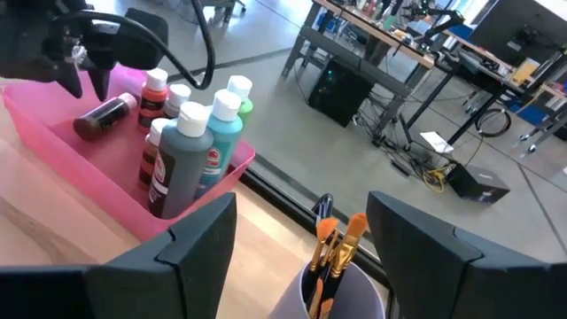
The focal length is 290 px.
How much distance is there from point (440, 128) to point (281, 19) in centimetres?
293.5

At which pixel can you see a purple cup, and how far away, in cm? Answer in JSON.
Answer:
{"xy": [344, 285], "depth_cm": 26.1}

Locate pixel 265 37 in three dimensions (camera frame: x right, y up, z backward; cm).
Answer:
(-21.4, 153.8, -372.3)

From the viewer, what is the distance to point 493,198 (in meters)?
2.765

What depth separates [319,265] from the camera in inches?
9.55

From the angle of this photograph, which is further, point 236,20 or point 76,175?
point 236,20

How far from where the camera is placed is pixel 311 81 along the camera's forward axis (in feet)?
10.370

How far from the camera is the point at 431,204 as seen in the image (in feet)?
7.810

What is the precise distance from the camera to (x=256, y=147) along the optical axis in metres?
1.985

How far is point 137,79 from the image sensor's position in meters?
0.463

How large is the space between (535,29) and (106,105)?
2.963 m

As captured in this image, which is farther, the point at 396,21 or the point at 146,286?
the point at 396,21

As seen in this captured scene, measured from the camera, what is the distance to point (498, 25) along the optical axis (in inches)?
87.37

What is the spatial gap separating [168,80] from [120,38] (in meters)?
2.073

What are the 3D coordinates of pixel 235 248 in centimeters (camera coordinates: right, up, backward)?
(-5.9, -11.7, -36.7)

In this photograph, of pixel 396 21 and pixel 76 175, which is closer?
pixel 76 175

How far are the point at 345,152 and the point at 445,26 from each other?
61.37 inches

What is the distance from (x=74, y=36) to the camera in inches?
10.31
